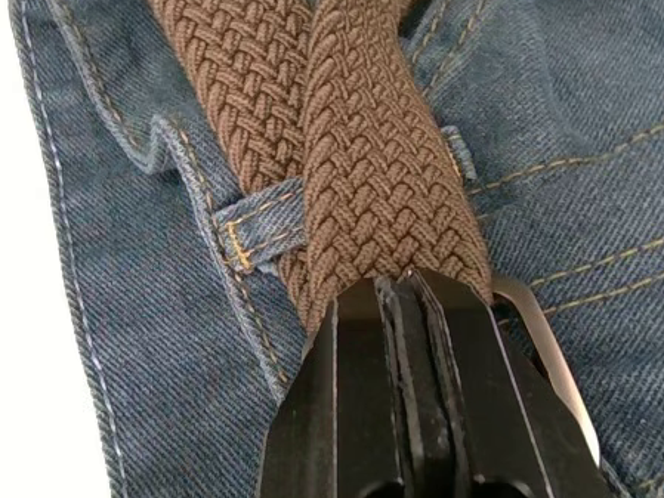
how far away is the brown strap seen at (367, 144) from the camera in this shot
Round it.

10 centimetres

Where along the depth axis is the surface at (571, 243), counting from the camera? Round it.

10 centimetres

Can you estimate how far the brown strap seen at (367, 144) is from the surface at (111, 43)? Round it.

8 centimetres

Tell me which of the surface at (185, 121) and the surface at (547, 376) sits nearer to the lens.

the surface at (547, 376)

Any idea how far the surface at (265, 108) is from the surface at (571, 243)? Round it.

6 centimetres

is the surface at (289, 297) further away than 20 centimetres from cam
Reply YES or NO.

NO

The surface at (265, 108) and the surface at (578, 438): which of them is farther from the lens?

the surface at (265, 108)

